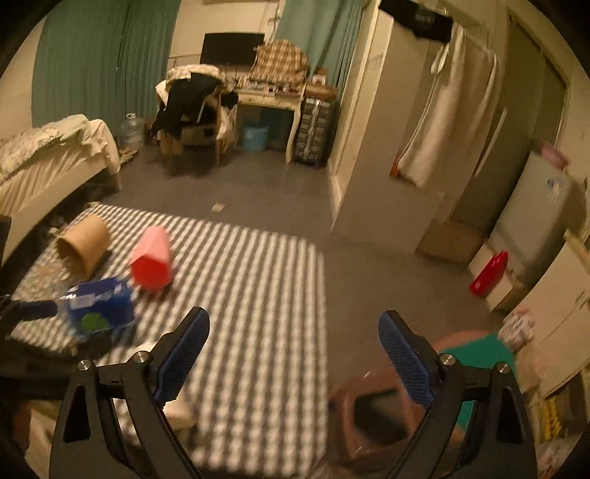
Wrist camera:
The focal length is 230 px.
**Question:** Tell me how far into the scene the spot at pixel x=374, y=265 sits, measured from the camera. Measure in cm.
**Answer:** 126.8

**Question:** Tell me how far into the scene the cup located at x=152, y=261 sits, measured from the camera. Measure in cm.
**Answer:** 26.6

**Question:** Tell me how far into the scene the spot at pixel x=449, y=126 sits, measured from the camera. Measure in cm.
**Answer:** 83.3

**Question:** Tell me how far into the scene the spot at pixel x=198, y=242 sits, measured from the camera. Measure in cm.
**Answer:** 39.5

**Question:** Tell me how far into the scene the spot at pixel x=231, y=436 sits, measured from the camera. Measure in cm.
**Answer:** 17.3

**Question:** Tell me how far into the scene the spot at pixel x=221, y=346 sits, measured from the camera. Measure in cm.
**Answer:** 25.9

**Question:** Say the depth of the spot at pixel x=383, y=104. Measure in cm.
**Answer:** 89.2

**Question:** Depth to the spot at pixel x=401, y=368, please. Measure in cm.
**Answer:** 8.1

